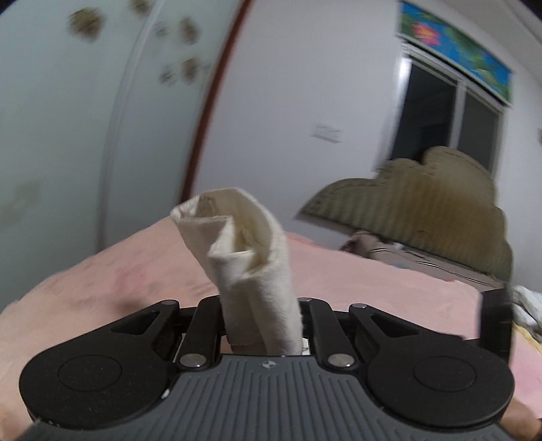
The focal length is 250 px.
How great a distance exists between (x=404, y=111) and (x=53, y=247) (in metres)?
2.128

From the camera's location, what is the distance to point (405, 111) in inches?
59.46

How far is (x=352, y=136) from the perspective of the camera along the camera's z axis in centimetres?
152.8

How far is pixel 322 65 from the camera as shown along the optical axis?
144.9 cm

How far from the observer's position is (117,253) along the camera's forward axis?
393mm

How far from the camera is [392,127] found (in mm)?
1504

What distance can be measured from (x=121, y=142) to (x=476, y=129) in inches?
94.40

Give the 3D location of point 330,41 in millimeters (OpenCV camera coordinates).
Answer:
(433, -1321, 1398)

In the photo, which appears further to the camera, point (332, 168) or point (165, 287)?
point (332, 168)

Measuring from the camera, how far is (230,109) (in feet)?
5.120

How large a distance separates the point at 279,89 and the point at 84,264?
5.194ft

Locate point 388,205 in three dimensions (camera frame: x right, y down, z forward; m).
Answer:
(0.779, -0.152, 1.526)

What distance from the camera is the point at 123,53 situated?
25.55 inches

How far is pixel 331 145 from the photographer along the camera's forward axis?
1.550 meters

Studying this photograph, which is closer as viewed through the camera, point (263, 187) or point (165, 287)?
point (165, 287)

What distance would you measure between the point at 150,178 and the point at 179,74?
57.2cm

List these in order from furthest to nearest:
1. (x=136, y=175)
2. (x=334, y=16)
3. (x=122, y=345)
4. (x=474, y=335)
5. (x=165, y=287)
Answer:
1. (x=334, y=16)
2. (x=136, y=175)
3. (x=474, y=335)
4. (x=165, y=287)
5. (x=122, y=345)

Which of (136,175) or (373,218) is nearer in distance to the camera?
(136,175)

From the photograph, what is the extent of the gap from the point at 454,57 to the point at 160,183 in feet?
8.128

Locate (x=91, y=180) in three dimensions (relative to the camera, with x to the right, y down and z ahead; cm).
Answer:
(-65.2, -17.5, 75.8)

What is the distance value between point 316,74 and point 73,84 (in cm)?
145.8

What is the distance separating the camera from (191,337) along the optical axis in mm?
72

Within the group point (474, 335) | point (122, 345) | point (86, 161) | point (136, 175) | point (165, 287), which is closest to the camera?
point (122, 345)
